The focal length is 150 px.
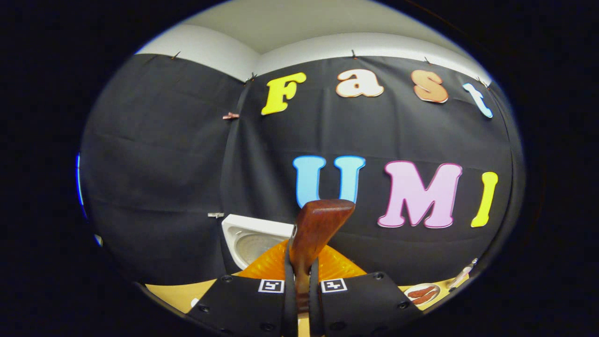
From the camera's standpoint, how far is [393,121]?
0.536 metres

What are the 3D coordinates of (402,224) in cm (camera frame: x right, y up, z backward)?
(41.8, -24.1, -47.4)

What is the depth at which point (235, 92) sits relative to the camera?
1027mm

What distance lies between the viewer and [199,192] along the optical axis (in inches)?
33.87

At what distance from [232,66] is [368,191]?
1.514 metres

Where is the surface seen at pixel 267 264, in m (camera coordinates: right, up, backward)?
(-0.023, -0.073, -0.085)

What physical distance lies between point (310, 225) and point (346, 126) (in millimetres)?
652

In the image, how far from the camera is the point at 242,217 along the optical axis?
0.329 meters

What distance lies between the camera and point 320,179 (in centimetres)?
66.0

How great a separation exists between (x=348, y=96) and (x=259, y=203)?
2.563 feet

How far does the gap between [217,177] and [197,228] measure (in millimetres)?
461

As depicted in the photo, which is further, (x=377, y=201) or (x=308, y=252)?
(x=377, y=201)

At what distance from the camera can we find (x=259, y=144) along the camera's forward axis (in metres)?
0.830

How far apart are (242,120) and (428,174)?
1123 mm

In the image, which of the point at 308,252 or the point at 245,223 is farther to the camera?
the point at 245,223

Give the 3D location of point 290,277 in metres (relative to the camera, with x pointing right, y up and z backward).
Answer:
(-0.006, -0.073, -0.071)

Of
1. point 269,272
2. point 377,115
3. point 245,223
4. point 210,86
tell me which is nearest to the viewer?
point 269,272

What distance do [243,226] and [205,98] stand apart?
3.699ft

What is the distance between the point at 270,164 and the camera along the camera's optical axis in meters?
0.791

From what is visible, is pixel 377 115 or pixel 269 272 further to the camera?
pixel 377 115

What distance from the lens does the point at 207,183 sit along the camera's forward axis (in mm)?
884

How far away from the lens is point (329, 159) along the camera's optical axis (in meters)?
0.650

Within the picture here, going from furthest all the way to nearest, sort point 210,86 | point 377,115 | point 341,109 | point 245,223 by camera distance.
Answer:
point 210,86, point 341,109, point 377,115, point 245,223
